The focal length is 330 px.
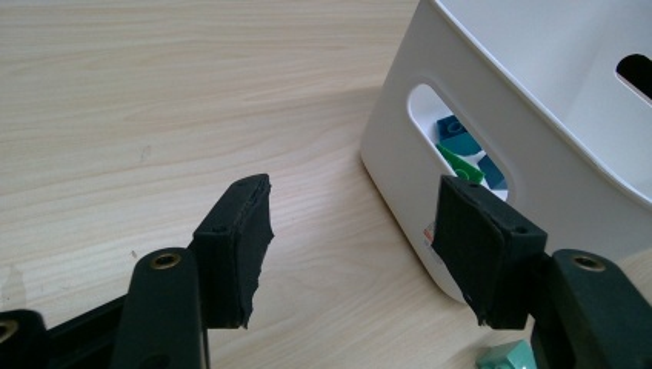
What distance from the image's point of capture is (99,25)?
12.49 inches

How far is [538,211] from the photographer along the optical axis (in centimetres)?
15.2

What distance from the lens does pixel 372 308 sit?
22.5cm

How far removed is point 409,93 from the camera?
0.686 ft

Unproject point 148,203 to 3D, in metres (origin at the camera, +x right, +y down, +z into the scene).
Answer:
(-0.123, 0.013, 0.230)

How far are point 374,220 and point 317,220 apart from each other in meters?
0.046

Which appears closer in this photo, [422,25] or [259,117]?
[422,25]

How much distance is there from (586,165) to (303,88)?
25.6cm

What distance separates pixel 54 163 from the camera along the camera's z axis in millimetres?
230

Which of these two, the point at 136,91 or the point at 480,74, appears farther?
the point at 136,91

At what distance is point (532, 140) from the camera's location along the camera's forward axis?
0.474ft

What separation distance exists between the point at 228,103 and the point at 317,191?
11.7 cm

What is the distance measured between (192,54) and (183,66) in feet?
0.067

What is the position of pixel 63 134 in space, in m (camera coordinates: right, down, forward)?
(-0.194, -0.037, 0.244)

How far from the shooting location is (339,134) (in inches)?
12.20

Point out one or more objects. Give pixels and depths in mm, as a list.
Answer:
- white bin (538, 116): 138 mm

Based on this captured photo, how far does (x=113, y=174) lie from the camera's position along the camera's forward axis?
23.5cm

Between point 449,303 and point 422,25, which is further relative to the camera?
point 449,303
